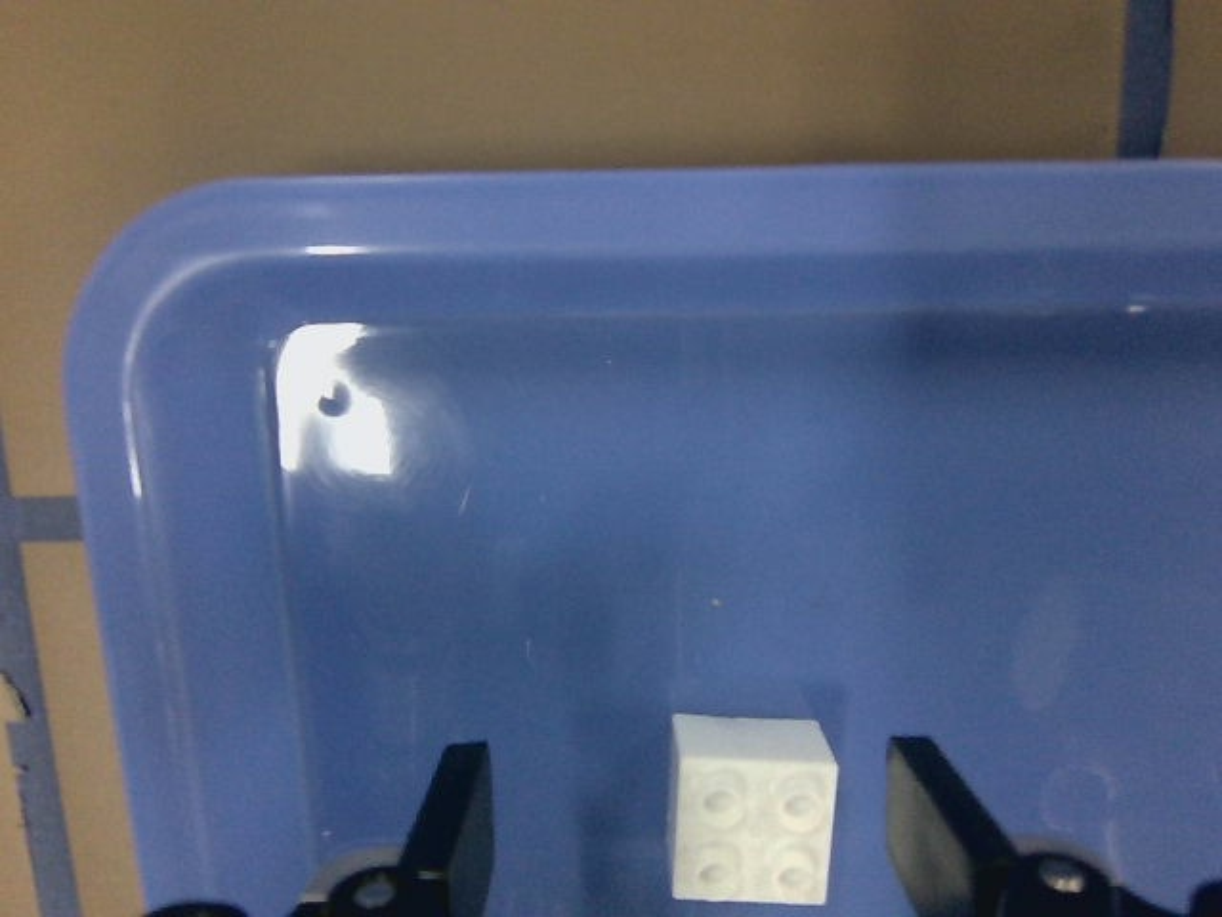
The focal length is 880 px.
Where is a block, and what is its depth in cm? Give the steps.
Location: (753, 782)
Endpoints: (671, 806), (833, 813)
Size in pixels = √((833 - 671)² + (813 - 806)²) = 162 px
Real size ≈ 3.4 cm
Depth = focal length · real size / size in pixels = 880 · 3.4 / 162 = 18.5 cm
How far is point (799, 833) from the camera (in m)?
0.186
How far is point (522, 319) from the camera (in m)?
0.180
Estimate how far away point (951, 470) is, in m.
0.188
